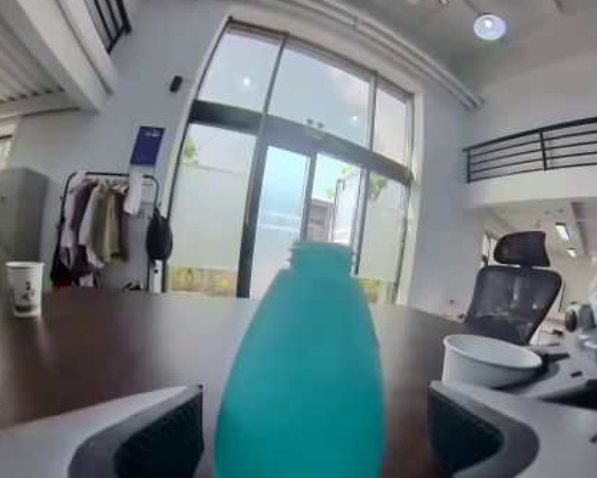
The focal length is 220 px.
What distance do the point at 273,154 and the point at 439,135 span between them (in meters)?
3.077

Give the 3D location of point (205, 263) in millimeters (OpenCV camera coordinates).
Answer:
(-1133, 274, 2550)

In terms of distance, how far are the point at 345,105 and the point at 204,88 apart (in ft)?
6.724

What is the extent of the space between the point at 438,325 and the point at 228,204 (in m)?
2.577

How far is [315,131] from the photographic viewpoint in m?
2.944

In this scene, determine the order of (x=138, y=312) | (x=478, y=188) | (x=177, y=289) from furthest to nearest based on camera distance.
1. (x=478, y=188)
2. (x=177, y=289)
3. (x=138, y=312)

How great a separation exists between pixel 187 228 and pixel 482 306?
2.872 meters

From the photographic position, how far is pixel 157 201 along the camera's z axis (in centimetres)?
196.2

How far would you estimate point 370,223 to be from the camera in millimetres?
3269

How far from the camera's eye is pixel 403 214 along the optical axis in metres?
3.481

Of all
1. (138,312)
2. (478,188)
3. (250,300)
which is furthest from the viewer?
(478,188)

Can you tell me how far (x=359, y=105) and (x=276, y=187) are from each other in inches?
80.33

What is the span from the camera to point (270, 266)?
2787 millimetres

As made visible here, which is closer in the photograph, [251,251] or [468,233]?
[251,251]

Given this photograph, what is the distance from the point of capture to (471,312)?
0.960 metres

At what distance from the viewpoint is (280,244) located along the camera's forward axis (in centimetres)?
283.7

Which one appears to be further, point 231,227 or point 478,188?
point 478,188

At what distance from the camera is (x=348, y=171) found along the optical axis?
10.973 feet

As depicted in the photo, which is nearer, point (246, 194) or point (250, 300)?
point (250, 300)

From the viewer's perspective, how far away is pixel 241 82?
275.4 cm

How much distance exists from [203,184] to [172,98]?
3.569ft

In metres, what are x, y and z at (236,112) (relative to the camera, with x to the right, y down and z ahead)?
(-0.817, -1.661, 2.685)

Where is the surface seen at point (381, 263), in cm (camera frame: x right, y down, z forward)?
(133.2, 37.2, 332.6)
